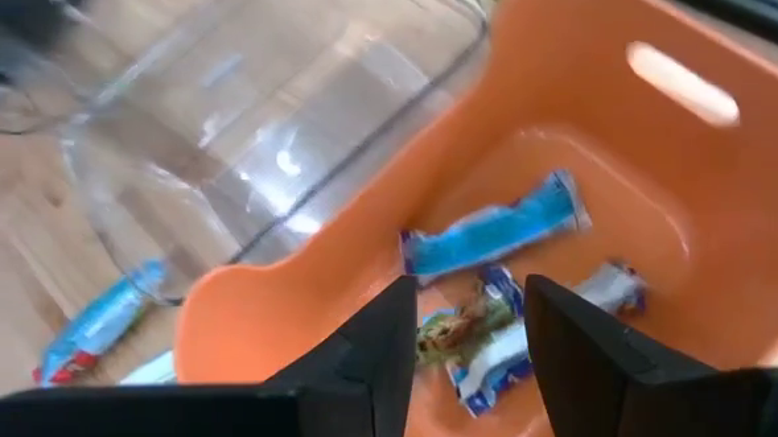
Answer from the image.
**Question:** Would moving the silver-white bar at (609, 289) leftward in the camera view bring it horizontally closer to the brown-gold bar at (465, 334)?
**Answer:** yes

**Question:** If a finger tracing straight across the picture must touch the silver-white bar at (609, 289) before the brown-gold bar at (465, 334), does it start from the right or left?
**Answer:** right

